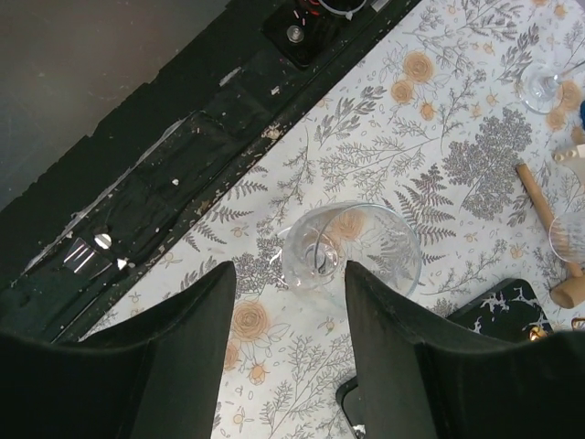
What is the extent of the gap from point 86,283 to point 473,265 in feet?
1.390

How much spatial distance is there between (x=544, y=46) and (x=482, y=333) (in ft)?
1.277

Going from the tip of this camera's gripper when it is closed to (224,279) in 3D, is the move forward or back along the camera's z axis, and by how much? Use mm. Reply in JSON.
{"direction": "back", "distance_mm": 26}

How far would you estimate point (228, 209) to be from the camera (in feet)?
1.237

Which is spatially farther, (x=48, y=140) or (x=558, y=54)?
(x=558, y=54)

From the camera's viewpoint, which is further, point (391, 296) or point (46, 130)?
point (46, 130)

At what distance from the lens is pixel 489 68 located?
1.497 feet

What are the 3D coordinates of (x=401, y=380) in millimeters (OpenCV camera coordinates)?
(22, 31, 71)

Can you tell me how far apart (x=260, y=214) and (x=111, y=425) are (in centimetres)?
33.1

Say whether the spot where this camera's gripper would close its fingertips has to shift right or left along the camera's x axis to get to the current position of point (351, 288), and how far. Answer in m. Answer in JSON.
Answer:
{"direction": "right", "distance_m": 0.022}

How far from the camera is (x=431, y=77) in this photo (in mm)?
439

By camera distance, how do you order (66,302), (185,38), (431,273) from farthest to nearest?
1. (431,273)
2. (185,38)
3. (66,302)

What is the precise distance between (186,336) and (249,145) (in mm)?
332

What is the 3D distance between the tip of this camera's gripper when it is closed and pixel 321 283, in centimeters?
24.6

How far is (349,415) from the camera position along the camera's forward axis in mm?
363

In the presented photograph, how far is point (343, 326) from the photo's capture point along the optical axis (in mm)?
390

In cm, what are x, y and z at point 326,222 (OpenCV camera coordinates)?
(3.7, -0.1, 39.1)

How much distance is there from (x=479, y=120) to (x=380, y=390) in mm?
450

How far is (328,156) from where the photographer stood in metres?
0.403

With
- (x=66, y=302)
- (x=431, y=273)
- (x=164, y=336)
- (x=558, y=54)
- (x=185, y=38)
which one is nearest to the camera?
(x=164, y=336)

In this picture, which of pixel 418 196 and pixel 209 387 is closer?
pixel 209 387

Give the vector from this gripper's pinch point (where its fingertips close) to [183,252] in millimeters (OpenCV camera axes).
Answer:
(-110, 11, 215)

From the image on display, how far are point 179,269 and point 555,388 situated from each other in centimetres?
35.8

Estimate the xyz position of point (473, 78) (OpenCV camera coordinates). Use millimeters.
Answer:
(229, -184, 450)

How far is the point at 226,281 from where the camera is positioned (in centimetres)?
12.6

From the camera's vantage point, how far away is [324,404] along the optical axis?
14.90 inches

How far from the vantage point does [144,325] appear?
8.2cm
